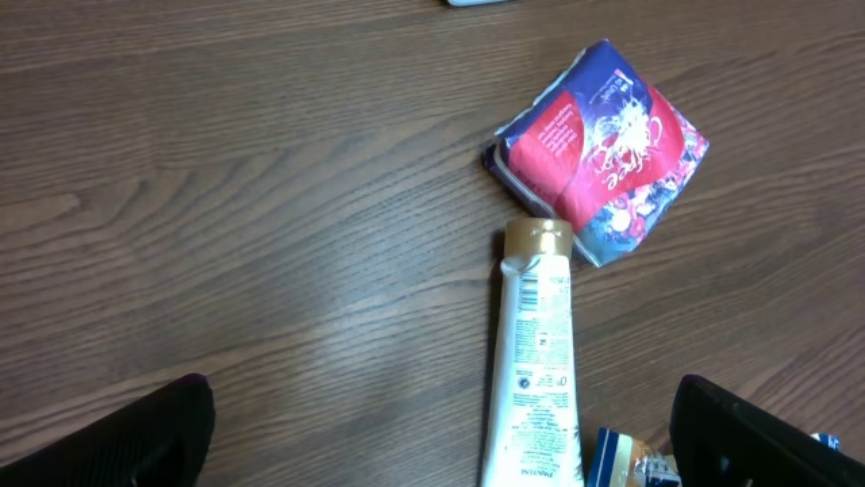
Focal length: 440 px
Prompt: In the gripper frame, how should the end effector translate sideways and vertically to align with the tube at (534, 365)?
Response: Right: 6.8 cm and down: 13.2 cm

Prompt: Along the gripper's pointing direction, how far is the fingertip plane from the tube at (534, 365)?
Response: Roughly 16.1 cm

